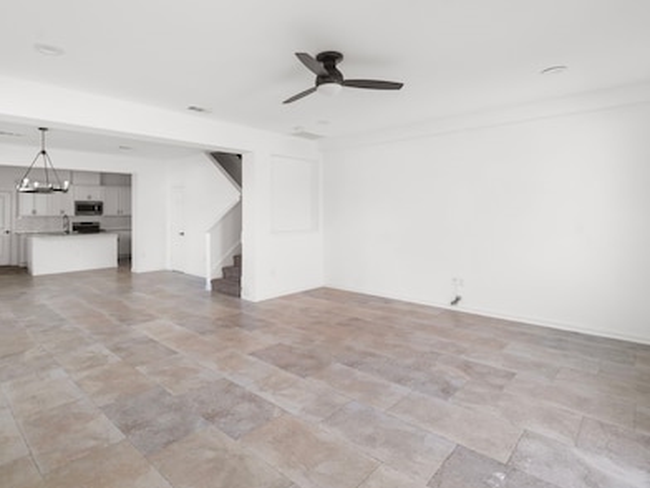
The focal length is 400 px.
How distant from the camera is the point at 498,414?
3045mm

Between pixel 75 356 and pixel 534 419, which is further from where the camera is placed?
pixel 75 356

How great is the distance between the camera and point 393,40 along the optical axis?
2.90 meters

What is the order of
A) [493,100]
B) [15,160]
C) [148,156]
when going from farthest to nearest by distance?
[148,156] > [15,160] > [493,100]

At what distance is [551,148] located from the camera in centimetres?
487

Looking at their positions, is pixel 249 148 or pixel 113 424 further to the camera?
pixel 249 148

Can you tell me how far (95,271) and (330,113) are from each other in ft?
24.2

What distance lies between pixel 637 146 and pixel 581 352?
2.26m

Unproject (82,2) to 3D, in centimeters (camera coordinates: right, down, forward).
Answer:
(-153, -152, 226)

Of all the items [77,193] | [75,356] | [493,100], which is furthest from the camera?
[77,193]

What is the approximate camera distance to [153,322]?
204 inches

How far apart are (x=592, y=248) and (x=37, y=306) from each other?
25.0 ft

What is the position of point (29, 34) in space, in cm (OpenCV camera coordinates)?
(-218, -155, 264)

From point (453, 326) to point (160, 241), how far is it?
7.26m

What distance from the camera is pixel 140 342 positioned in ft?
14.4

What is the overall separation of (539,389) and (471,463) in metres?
1.32

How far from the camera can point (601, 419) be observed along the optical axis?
3008 mm

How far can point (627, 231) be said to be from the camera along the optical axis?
4506 mm

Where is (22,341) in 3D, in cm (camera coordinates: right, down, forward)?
(-341, 106, 441)

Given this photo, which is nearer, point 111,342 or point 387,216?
point 111,342

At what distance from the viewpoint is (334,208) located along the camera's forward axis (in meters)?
7.29

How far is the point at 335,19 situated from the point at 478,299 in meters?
4.35

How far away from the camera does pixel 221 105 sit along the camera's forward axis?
15.4 ft
